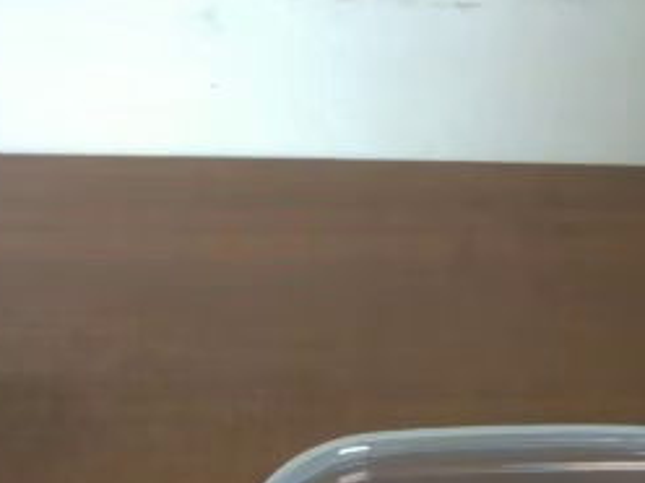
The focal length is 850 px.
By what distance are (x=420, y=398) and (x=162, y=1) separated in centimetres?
33.7

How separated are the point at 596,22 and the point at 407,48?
0.134 meters

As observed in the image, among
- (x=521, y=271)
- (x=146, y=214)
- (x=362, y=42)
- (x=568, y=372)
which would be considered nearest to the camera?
(x=568, y=372)

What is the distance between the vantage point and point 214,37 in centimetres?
59.5

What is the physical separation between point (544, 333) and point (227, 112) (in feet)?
0.970

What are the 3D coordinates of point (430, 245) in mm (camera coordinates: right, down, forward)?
(67, 2, 514)

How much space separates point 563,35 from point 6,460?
1.415 ft

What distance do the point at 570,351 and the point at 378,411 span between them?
0.108 meters

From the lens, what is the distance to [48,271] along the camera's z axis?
0.495 m

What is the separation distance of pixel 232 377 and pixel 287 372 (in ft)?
0.081

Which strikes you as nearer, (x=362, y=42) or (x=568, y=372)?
(x=568, y=372)

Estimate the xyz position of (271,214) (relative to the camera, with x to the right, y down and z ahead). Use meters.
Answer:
(-0.029, -0.017, 0.553)

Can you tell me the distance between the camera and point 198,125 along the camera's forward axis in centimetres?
62.5

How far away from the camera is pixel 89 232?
21.04 inches

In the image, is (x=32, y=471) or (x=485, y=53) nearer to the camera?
(x=32, y=471)

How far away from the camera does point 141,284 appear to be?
482 millimetres

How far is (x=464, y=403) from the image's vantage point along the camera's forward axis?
0.380m

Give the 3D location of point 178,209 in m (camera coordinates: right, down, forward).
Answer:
(-0.087, -0.020, 0.561)

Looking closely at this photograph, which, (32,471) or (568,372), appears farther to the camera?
(568,372)

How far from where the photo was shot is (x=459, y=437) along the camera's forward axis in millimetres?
251

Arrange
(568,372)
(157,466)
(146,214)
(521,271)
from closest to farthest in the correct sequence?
(157,466) → (568,372) → (521,271) → (146,214)

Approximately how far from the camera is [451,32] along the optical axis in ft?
1.915

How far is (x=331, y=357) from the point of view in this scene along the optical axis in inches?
16.43
